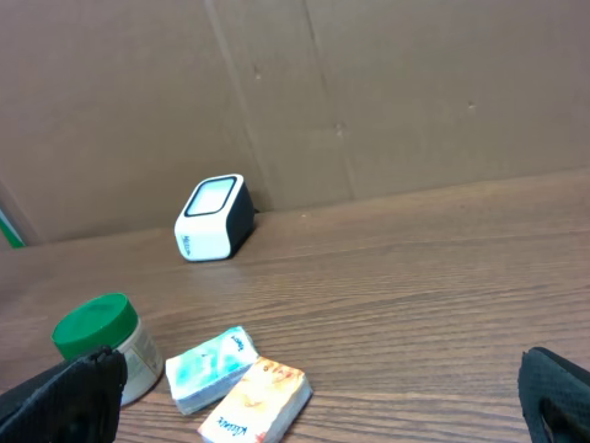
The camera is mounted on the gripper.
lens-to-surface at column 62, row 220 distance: 0.911 meters
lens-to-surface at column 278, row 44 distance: 0.578 meters
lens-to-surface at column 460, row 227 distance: 0.482 meters
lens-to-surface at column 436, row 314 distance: 0.360 meters
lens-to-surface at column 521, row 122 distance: 0.523 meters
